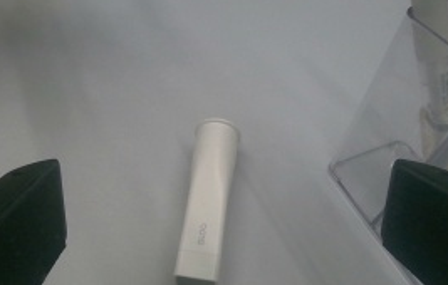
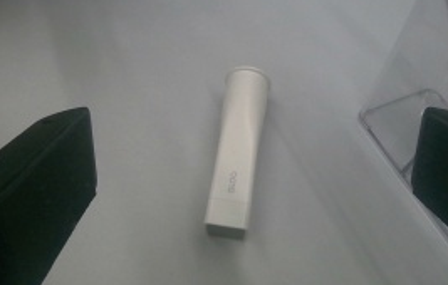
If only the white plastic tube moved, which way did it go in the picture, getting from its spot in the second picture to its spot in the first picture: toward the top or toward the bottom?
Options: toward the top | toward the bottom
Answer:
toward the bottom
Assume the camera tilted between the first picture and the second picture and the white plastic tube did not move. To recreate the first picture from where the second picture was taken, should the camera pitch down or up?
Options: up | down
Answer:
up
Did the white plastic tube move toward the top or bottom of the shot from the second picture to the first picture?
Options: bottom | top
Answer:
bottom
